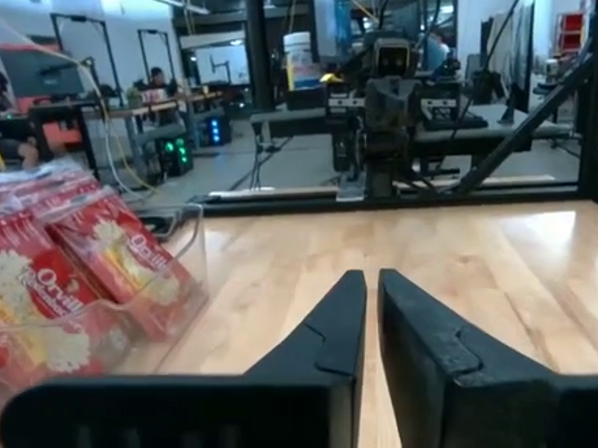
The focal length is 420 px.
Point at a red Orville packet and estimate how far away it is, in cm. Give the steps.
Location: (95, 227)
Opposite edges: (72, 202), (180, 318)
Span in the image = sqrt((180 - 72)^2 + (318 - 202)^2) = 158 px
Real span ≈ 16.2 cm
Depth = focal length * real span / span in the image = 420 * 16.2 / 158 = 43.1 cm
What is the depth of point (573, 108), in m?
0.713
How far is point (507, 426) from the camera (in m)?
0.044
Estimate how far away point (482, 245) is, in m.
0.577
